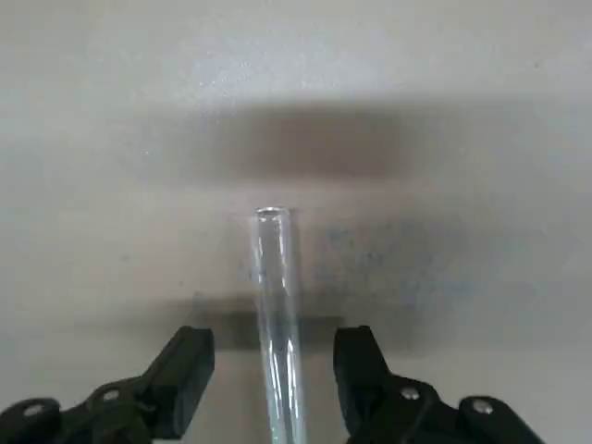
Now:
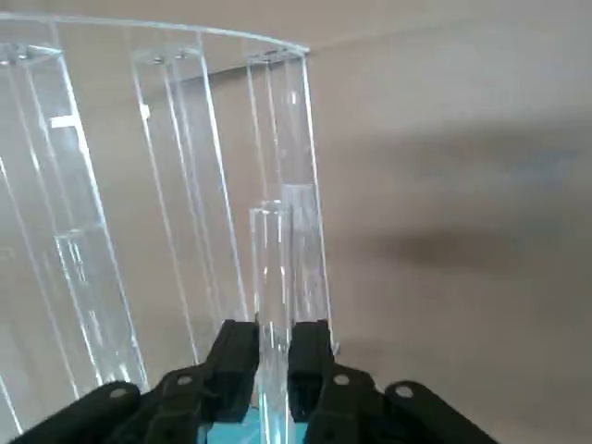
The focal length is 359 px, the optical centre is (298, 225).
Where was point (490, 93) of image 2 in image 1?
out of view
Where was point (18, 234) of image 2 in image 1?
out of view
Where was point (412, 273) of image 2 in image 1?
out of view
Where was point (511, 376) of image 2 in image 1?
out of view
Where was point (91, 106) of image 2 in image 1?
out of view
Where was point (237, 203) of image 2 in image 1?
out of view
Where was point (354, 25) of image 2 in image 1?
out of view
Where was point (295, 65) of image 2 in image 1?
out of view
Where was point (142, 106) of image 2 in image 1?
out of view
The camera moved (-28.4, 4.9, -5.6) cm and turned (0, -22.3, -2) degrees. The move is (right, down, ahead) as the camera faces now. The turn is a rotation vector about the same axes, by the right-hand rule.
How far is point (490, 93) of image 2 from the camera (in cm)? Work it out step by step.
In image 1: out of view, so can't triangulate
Estimated depth ≈ 27.7 cm
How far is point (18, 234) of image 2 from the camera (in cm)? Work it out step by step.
In image 1: out of view, so can't triangulate
Estimated depth ≈ 63.1 cm
